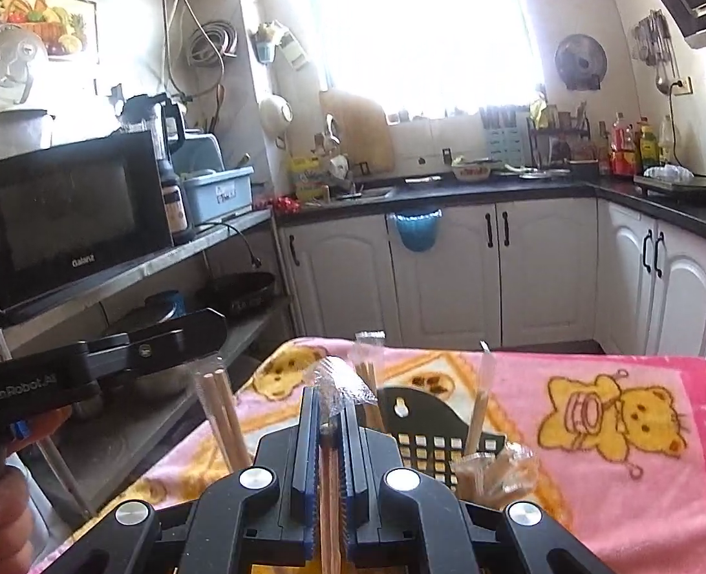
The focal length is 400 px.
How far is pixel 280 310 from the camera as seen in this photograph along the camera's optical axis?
1499 millimetres

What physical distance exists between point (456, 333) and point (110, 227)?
51.50 inches

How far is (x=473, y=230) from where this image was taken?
1.406 m

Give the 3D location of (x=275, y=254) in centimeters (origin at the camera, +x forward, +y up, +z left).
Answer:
(156.4, 13.2, 30.7)

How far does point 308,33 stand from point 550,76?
1.255 m

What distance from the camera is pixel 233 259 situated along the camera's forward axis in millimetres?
1660

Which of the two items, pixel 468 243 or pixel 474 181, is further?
pixel 474 181

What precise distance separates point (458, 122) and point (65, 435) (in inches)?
79.09

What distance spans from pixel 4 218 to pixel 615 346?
5.781 ft

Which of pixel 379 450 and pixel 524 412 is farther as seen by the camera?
pixel 524 412

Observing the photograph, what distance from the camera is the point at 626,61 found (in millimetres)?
1421

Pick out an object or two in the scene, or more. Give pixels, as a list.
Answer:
- pink blanket [654, 461]

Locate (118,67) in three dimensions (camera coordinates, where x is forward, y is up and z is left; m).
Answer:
(1.134, 0.844, 0.861)

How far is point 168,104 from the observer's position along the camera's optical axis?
3.116 feet

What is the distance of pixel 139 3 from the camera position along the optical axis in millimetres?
1172

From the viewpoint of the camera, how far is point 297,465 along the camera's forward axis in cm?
8.1

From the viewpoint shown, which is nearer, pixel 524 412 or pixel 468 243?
pixel 524 412

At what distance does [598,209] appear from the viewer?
4.168ft
